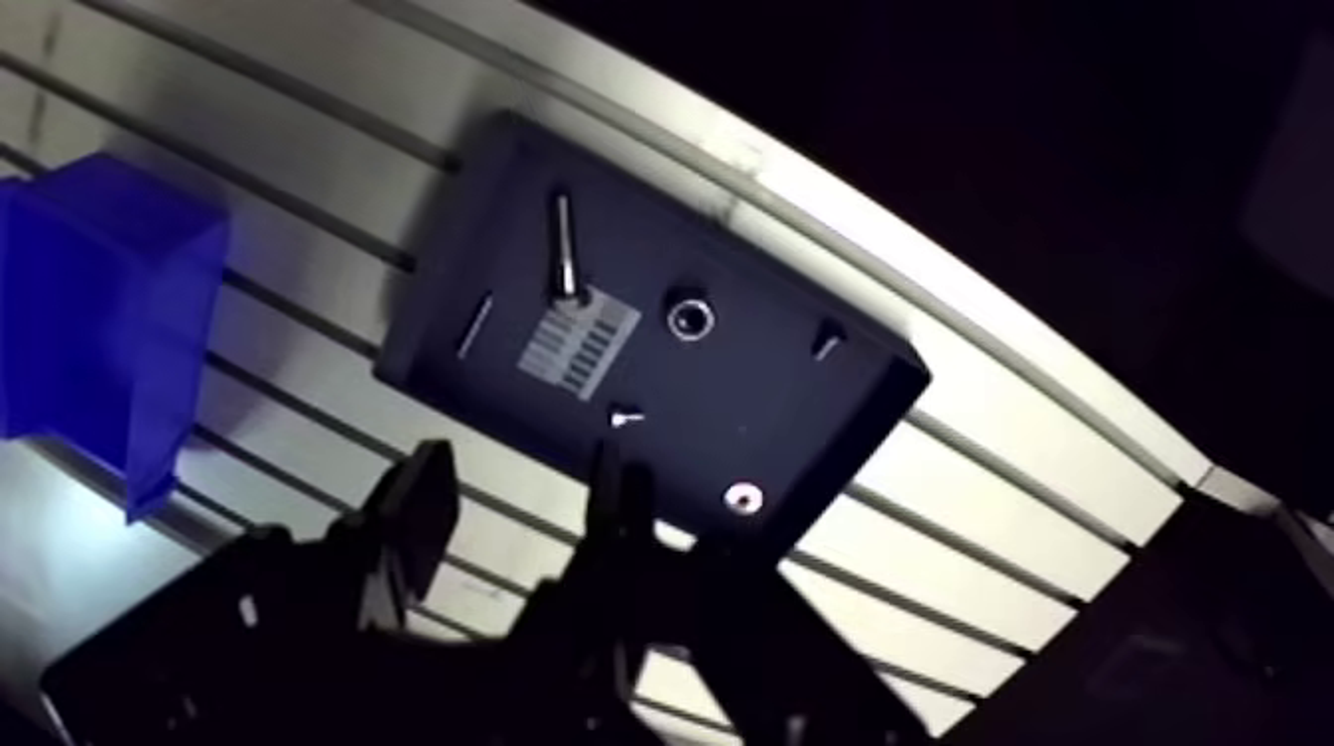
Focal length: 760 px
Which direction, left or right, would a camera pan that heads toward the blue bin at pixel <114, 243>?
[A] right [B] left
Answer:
[B] left
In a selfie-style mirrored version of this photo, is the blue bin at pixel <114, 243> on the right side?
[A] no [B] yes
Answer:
[B] yes
